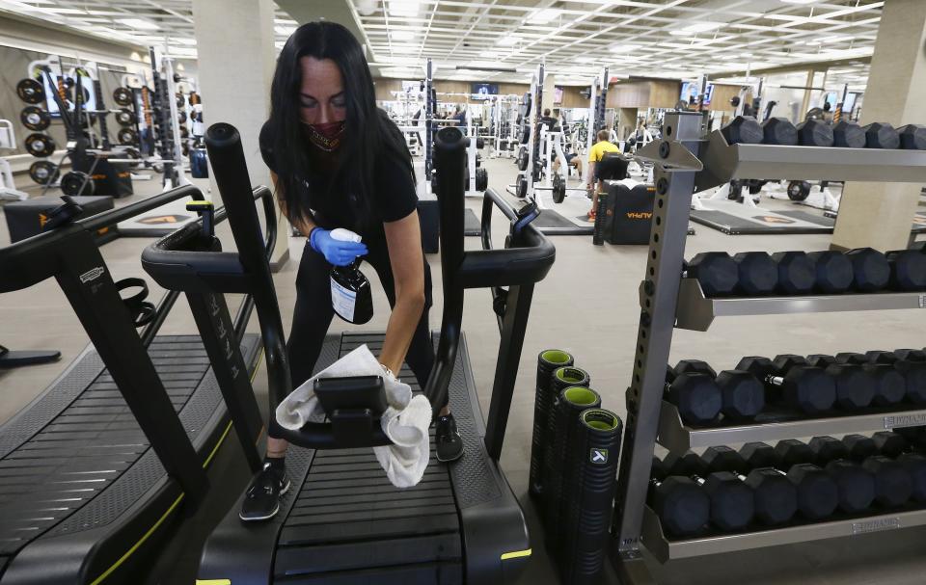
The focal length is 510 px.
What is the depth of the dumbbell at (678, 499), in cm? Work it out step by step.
Opposite edges: (664, 462), (664, 533)
Physical span: about 22.0 cm
Span in the image = 533 - 462 = 71 px
Distance = focal length * physical span / span in the image = 510 * 22.0 / 71 = 158.0 cm
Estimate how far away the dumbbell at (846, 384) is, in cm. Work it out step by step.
Opposite edges: (830, 356), (860, 411)
Physical span: about 19.1 cm
Span in the image = sqrt((860 - 830)^2 + (411 - 356)^2) = 63 px
Distance = focal length * physical span / span in the image = 510 * 19.1 / 63 = 154.6 cm
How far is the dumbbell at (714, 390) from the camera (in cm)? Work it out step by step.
Opposite edges: (665, 389), (765, 401)
Physical span: about 29.4 cm
Span in the image = sqrt((765 - 665)^2 + (401 - 389)^2) = 101 px
Distance = focal length * physical span / span in the image = 510 * 29.4 / 101 = 148.5 cm
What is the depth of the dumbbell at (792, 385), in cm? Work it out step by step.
Opposite edges: (737, 363), (836, 398)
Physical span: about 31.8 cm
Span in the image = sqrt((836 - 737)^2 + (398 - 363)^2) = 105 px
Distance = focal length * physical span / span in the image = 510 * 31.8 / 105 = 154.5 cm
